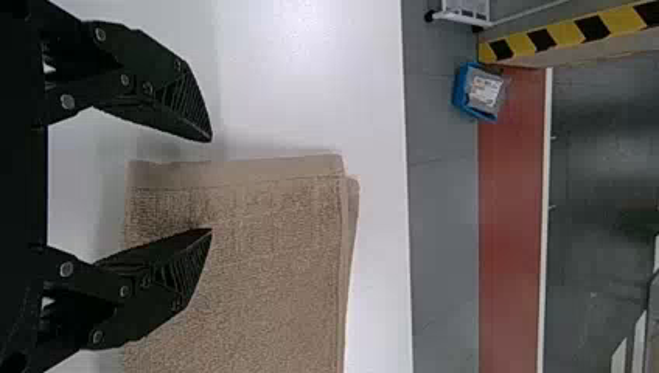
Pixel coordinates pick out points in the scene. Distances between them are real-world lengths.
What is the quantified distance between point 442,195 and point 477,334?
982 mm

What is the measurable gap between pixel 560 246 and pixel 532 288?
0.53 metres

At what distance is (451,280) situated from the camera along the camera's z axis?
1.80m

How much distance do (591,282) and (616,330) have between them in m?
1.31

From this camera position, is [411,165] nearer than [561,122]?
Yes

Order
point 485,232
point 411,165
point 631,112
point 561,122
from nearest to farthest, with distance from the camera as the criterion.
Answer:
1. point 411,165
2. point 485,232
3. point 561,122
4. point 631,112

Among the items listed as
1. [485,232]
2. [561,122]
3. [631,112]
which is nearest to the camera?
[485,232]

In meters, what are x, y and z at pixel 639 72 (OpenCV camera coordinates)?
(3.363, -1.225, 3.622)

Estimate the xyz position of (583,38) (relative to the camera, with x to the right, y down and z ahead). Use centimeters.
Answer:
(108.8, -63.0, 142.7)

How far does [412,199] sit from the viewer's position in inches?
61.41

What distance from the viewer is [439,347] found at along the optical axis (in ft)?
5.84

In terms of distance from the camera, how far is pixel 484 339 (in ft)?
6.82

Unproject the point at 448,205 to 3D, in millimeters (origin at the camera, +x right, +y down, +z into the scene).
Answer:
(611, 107, 1731)

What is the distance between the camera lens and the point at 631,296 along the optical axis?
4.24 m

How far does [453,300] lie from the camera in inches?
71.89

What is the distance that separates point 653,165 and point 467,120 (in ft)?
14.21

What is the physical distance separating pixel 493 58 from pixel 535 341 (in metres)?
2.17

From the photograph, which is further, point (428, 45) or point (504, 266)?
point (504, 266)

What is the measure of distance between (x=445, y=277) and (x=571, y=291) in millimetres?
2006

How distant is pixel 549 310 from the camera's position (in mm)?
2688

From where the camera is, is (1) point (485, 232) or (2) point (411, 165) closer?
(2) point (411, 165)

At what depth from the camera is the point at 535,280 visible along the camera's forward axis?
2.48 m

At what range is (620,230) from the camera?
3.74 m
